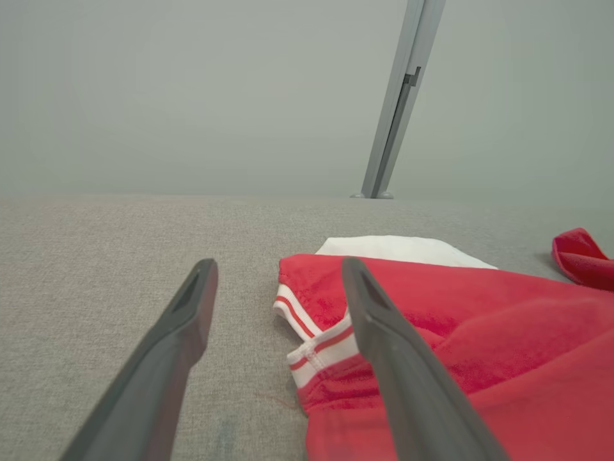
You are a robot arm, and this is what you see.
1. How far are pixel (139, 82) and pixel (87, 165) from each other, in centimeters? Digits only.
20.0
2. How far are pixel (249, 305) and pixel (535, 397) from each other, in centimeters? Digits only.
16.6
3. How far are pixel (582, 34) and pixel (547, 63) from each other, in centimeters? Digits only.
7.9
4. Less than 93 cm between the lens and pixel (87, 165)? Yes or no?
yes
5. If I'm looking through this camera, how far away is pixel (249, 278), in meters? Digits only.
0.243
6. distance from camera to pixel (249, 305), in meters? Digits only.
0.219
